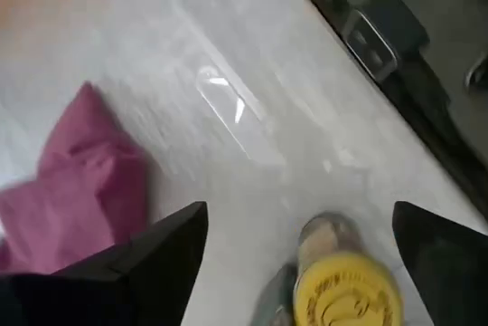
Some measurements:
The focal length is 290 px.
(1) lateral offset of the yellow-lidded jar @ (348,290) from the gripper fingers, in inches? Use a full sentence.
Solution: To line the gripper up with the yellow-lidded jar @ (348,290), it needs to move 0.9 inches to the right.
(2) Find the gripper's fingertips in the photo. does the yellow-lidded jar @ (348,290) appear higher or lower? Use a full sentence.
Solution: The yellow-lidded jar @ (348,290) is lower in the photo.
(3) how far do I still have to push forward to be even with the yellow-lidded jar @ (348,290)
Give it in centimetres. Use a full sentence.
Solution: Projected onto the approach axis, the distance from the fingertips to the yellow-lidded jar @ (348,290) comes to 0.7 centimetres.
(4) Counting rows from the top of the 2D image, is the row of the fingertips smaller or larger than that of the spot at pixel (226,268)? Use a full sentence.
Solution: The row number is smaller for the fingertips.
